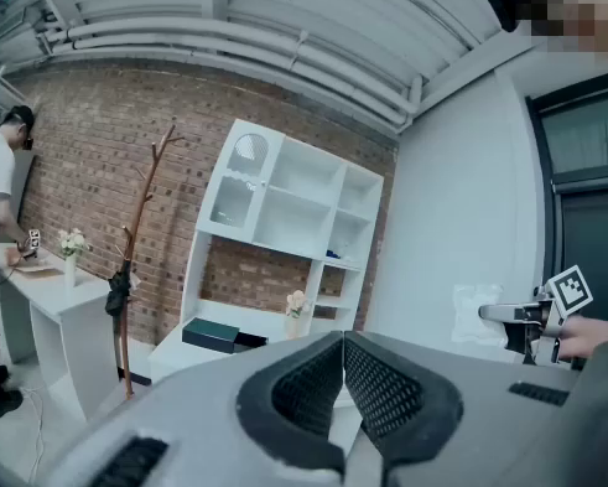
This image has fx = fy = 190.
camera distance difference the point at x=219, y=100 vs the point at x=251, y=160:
9.4 inches
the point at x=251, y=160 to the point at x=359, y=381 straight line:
42.6 inches
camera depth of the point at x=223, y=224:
37.1 inches
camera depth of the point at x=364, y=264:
44.8 inches
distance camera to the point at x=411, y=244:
47.5 inches
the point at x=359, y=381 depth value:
3.3 inches
